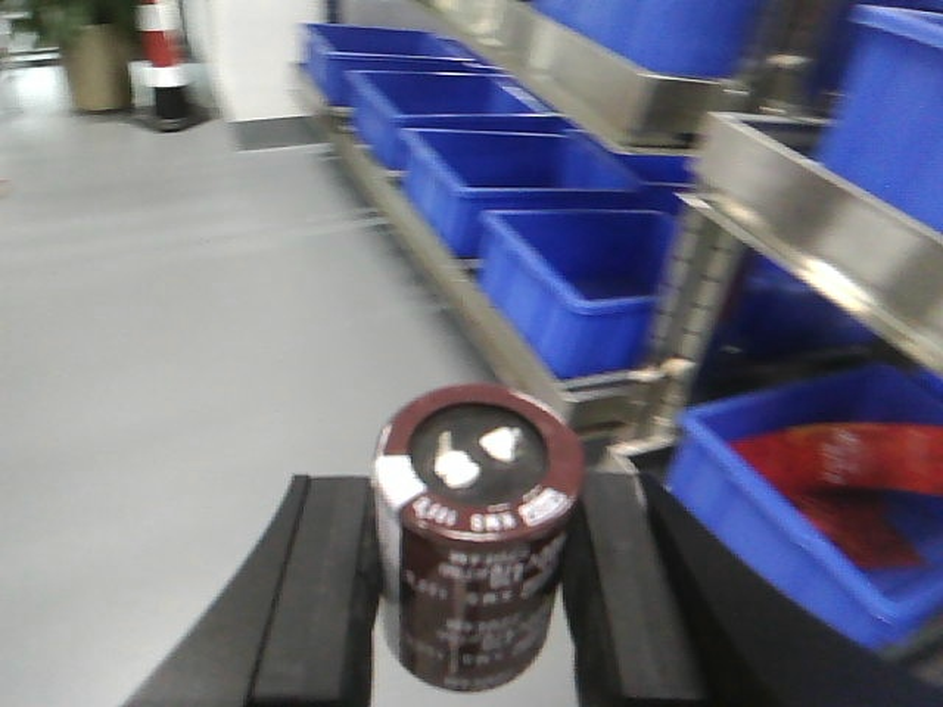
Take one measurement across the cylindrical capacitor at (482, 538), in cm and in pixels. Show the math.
Actual size ≈ 2.8 cm
Opposite edges: (379, 538), (565, 538)
Apparent size = 565 - 379 = 186 px
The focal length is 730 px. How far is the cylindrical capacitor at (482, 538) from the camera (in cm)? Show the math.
Depth = focal length · actual size / apparent size = 730 · 2.8 / 186 = 11.0 cm
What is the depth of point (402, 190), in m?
1.879
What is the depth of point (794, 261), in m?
0.763
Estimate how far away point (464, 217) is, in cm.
159.0
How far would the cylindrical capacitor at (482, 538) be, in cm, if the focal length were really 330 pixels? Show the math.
Depth = focal length · actual size / apparent size = 330 · 2.8 / 186 = 5.0 cm
